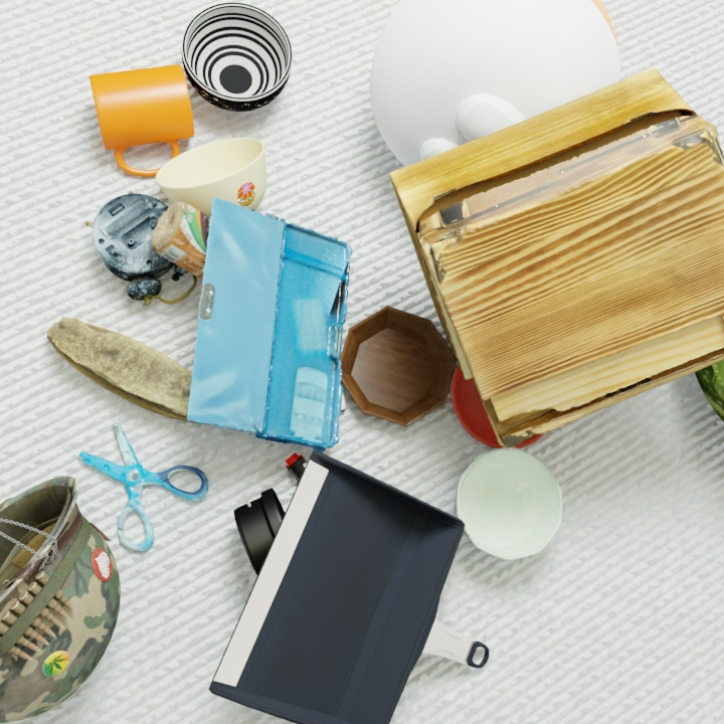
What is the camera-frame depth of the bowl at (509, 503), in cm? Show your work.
Edges: (509, 447), (509, 559)
Actual span across the view: about 12.0 cm
Apparent span = 559 - 447 = 112 px
Focal length: about 920 px
Depth = focal length * actual span / apparent span = 920 * 12.0 / 112 = 98.6 cm
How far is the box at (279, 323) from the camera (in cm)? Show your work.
Edges: (284, 220), (262, 438)
Actual span across the view: about 22.2 cm
Apparent span = sqrt((284 - 262)^2 + (438 - 220)^2) = 219 px
Depth = focal length * actual span / apparent span = 920 * 22.2 / 219 = 93.3 cm
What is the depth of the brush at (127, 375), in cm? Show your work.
Edges: (49, 329), (189, 400)
Actual span across the view: about 16.1 cm
Apparent span = sqrt((189 - 49)^2 + (400 - 329)^2) = 157 px
Depth = focal length * actual span / apparent span = 920 * 16.1 / 157 = 94.3 cm
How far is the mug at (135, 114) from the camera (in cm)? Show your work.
Edges: (141, 68), (141, 177)
Actual span across the view: about 11.8 cm
Apparent span = 177 - 68 = 109 px
Depth = focal length * actual span / apparent span = 920 * 11.8 / 109 = 99.6 cm
